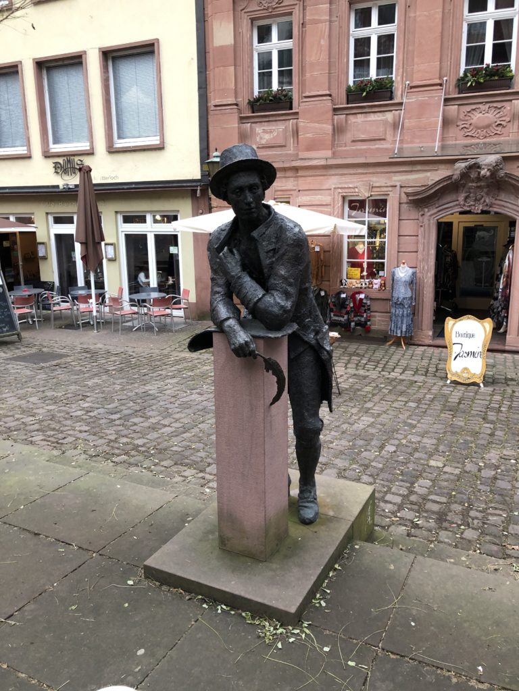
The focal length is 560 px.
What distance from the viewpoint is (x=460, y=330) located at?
8.27m

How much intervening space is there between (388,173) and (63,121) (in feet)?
29.3

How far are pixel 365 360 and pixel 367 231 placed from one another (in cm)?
315

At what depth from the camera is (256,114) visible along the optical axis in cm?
1211

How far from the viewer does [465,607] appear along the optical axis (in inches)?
112

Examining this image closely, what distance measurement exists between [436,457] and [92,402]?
4402 mm

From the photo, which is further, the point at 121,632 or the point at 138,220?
the point at 138,220

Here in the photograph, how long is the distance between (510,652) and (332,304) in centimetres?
932

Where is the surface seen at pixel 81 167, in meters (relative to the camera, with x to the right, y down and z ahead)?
(-3.81, -3.81, 12.00)

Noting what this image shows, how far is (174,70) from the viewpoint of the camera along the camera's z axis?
1295 centimetres

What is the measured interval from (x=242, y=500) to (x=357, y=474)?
7.74 ft

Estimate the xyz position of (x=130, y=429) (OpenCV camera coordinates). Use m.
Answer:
(-1.47, 0.95, 6.35)

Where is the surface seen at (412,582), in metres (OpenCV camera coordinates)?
(0.84, 1.29, 3.06)

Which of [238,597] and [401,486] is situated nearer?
[238,597]

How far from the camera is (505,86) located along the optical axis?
10133 mm

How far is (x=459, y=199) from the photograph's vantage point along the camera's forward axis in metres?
10.3

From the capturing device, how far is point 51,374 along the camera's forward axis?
9.02m

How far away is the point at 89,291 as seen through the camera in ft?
47.9

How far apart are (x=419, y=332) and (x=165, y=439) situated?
6.72m

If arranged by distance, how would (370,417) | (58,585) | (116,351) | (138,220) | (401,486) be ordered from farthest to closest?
(138,220)
(116,351)
(370,417)
(401,486)
(58,585)

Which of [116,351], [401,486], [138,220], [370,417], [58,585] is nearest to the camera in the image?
[58,585]

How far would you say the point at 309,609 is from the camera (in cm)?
283

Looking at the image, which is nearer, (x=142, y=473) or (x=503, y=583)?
(x=503, y=583)
